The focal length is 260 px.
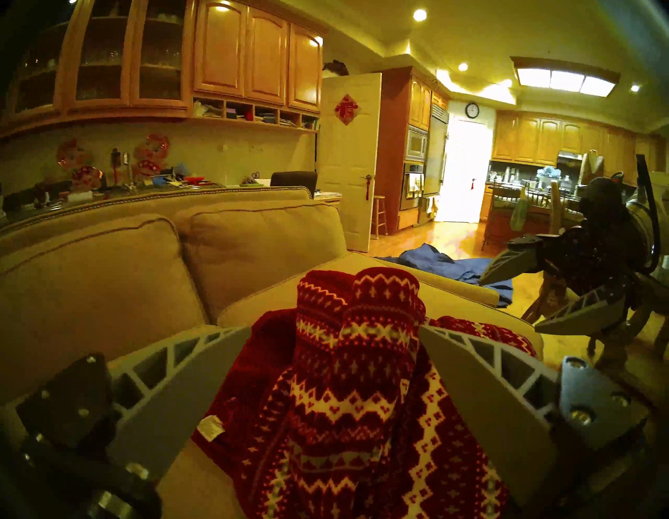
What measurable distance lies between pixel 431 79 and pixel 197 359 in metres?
4.669

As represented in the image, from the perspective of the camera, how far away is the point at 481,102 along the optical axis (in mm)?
4275

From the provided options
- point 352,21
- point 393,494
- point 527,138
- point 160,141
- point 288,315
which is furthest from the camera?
point 527,138

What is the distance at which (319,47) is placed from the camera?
90.25 inches

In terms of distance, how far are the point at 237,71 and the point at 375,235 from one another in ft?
8.460

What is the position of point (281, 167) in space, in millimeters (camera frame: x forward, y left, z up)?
(2643, 566, 991)

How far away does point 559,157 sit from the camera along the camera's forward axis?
384.0cm

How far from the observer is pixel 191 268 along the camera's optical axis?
65.3 centimetres

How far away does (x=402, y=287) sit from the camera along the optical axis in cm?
28.9

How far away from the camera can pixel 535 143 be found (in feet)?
13.712

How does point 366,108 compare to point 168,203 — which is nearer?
point 168,203

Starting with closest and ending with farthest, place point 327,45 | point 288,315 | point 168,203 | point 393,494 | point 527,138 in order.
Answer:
point 393,494 → point 288,315 → point 168,203 → point 327,45 → point 527,138

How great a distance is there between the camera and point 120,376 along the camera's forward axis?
0.057 meters

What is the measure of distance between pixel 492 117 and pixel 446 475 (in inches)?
238.75

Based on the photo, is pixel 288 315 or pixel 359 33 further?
pixel 359 33

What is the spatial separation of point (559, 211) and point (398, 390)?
4.938 feet

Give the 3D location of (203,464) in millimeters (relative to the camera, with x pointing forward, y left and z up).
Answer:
(262, 159, -248)

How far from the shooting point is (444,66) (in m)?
3.468

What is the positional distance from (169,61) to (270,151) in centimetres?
121.1

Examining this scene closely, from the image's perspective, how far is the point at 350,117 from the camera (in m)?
2.705

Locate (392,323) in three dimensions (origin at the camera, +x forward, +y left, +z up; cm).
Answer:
(26.2, -6.1, -6.6)

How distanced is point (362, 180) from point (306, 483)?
2.914 meters

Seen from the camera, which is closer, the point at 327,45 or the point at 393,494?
the point at 393,494
